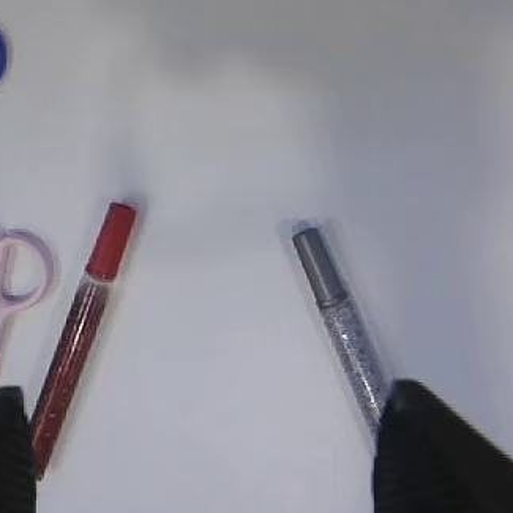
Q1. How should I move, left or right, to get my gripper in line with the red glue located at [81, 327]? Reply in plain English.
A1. left

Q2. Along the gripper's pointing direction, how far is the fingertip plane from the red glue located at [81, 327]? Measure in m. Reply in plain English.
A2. About 0.194 m.

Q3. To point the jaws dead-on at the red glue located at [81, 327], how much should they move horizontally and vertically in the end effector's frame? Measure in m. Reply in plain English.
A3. Move 0.048 m left and 0.100 m down.

